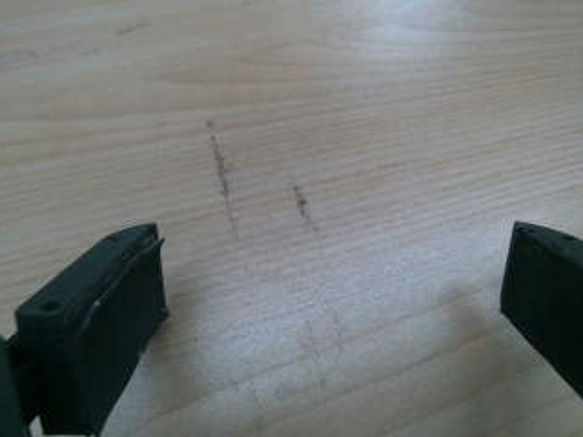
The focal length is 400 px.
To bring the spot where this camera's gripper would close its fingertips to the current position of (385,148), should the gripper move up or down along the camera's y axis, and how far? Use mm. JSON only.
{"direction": "up", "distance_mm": 31}

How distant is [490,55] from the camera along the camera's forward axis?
0.150 metres

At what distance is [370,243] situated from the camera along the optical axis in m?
0.116

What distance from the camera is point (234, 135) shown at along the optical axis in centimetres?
13.2

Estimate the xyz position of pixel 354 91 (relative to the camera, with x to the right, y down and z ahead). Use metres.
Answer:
(0.022, -0.045, 0.141)

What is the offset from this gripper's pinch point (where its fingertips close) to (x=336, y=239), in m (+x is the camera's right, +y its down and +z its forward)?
(0.004, -0.001, 0.003)

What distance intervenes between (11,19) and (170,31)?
65 mm

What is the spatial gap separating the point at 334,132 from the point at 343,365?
0.243 feet

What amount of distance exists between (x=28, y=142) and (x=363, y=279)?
11.7cm

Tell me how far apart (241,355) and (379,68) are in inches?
4.39

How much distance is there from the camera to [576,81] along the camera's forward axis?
14.6 cm

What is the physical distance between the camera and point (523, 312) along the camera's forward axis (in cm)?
8.5

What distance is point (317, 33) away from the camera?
15.4 centimetres

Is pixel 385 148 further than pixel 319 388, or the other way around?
pixel 385 148

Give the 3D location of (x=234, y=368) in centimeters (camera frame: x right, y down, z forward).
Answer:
(-1.5, 3.8, 10.0)

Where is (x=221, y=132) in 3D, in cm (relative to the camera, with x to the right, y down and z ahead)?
(-2.3, -2.9, 13.3)

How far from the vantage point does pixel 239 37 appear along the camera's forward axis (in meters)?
0.152

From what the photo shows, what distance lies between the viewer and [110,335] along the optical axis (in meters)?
0.067

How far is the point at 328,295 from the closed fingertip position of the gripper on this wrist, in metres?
0.015

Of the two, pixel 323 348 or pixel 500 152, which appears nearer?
pixel 323 348

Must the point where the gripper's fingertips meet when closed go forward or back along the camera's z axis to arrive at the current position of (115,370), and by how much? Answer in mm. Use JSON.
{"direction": "back", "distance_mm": 44}

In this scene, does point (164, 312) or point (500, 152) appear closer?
point (164, 312)

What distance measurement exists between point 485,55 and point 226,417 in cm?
15.3

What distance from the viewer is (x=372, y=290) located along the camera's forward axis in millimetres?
110
